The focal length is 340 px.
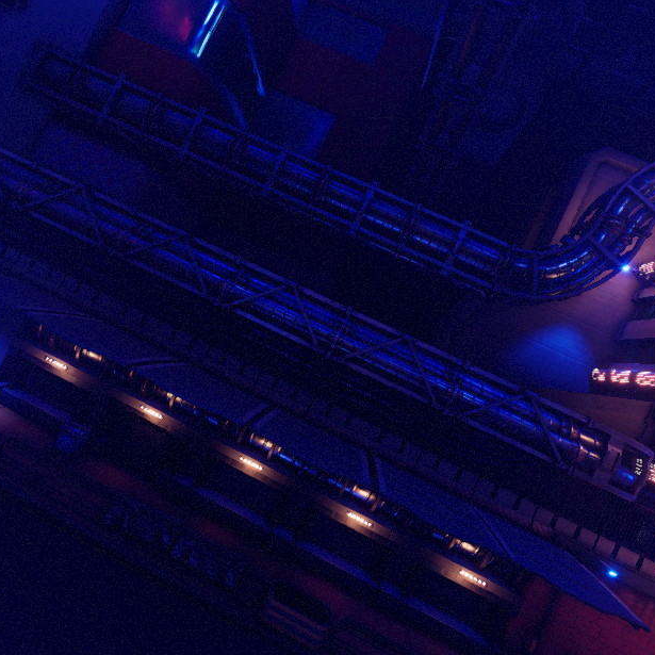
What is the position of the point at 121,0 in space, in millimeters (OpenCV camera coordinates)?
(-12690, -20196, 21361)

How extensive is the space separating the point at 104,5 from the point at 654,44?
56206mm

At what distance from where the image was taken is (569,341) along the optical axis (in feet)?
75.5

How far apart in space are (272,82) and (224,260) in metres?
21.3

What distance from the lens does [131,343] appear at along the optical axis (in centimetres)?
1334

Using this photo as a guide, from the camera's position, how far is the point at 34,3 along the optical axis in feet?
61.8

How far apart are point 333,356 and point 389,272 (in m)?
24.9

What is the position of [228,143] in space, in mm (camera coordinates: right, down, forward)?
(-5266, -9807, 18297)

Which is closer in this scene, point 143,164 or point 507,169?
point 143,164

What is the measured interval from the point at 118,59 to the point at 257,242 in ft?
44.3

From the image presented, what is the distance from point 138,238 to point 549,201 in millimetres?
30333

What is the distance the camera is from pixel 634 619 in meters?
9.52

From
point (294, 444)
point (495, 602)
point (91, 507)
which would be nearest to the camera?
point (294, 444)

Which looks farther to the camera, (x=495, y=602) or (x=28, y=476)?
(x=495, y=602)

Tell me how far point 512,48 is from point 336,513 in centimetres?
2119

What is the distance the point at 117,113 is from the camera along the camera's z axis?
19.5 metres

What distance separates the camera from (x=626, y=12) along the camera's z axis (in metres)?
39.0

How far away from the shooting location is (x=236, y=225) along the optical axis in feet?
92.0

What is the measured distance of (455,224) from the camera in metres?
16.9

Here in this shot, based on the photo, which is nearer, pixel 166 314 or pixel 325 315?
pixel 325 315

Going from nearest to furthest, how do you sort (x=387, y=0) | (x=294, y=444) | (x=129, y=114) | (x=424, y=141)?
(x=294, y=444) < (x=129, y=114) < (x=424, y=141) < (x=387, y=0)

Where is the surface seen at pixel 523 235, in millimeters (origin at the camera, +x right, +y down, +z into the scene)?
(16314, -7605, 28346)

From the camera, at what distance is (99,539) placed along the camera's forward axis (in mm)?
11117
